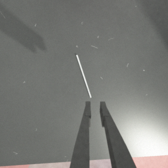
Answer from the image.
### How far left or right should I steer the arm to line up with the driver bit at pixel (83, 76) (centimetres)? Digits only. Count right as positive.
-1.7

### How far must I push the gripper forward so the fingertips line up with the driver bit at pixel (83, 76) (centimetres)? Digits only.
7.5

